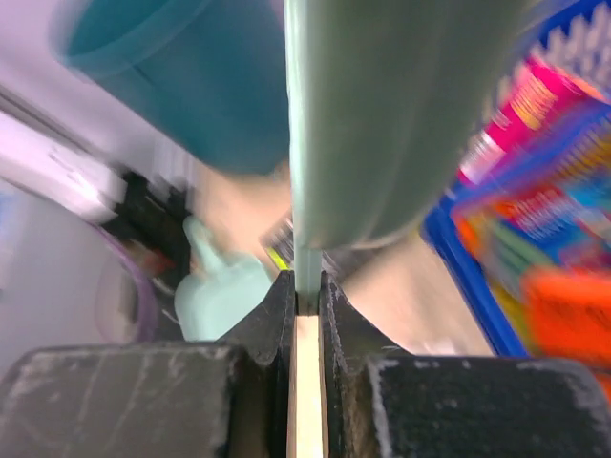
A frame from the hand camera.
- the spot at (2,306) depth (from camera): 0.73 m
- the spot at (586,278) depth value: 0.24 m
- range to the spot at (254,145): 0.50 m
